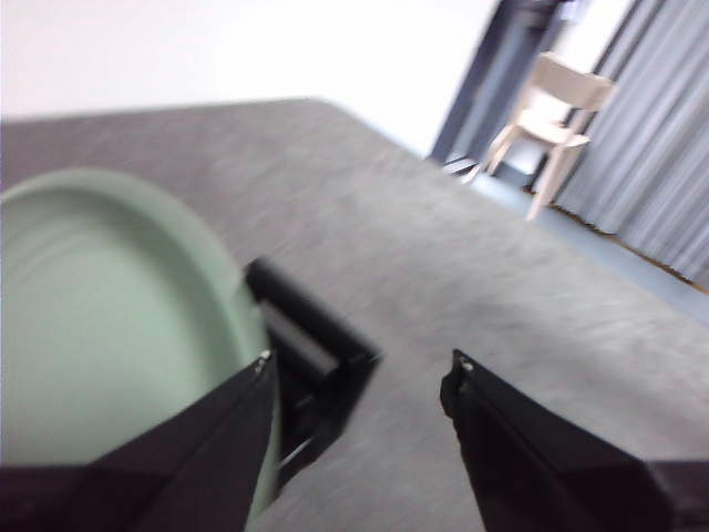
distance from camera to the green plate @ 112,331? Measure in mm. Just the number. 243
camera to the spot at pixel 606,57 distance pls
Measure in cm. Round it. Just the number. 268
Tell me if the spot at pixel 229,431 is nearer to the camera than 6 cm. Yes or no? No
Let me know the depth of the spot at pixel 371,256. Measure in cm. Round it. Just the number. 56
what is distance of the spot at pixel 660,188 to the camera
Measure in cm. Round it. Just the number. 276
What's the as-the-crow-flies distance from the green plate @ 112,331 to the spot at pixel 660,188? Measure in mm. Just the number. 3099
